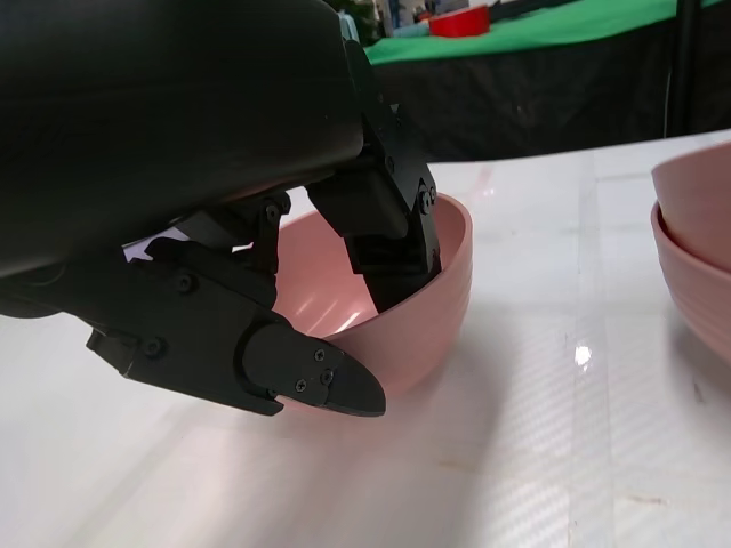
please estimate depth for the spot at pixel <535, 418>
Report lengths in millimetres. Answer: 171 mm, roughly.
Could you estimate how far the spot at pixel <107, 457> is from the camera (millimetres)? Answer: The spot at pixel <107, 457> sits about 210 mm away.
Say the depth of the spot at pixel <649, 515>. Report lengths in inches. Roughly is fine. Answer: 5 in.
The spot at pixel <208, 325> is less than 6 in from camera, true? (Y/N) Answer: Y.
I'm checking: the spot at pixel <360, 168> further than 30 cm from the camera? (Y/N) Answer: N.
